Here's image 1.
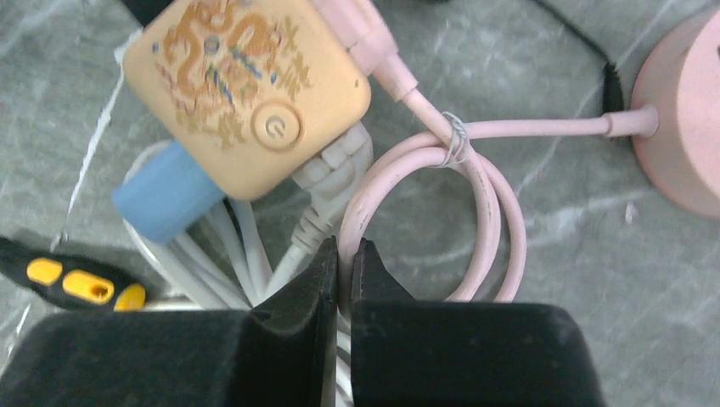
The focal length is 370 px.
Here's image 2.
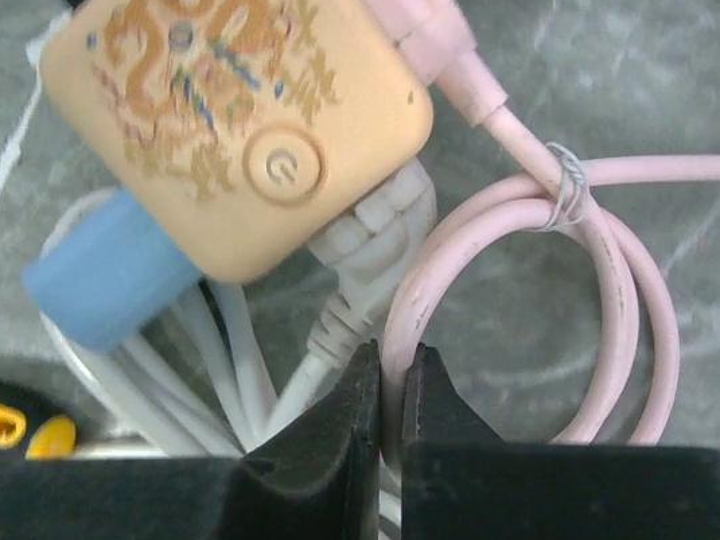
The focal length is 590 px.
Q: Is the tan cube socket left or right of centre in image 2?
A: left
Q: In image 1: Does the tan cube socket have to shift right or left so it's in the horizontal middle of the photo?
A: right
